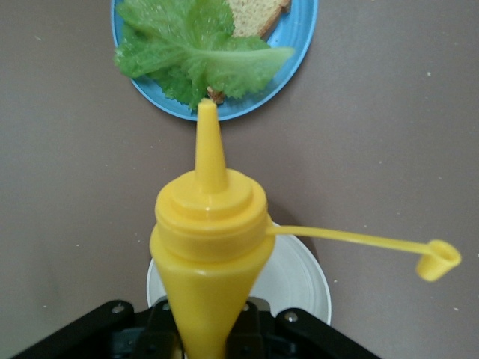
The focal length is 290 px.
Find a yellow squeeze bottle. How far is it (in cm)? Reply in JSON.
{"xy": [212, 246], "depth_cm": 8.7}
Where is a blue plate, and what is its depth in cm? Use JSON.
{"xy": [293, 33], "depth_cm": 27.3}
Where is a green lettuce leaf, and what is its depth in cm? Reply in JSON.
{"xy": [178, 43], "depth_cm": 26.5}
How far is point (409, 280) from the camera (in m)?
0.282
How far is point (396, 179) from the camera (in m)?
0.275
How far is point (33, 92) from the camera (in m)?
0.358
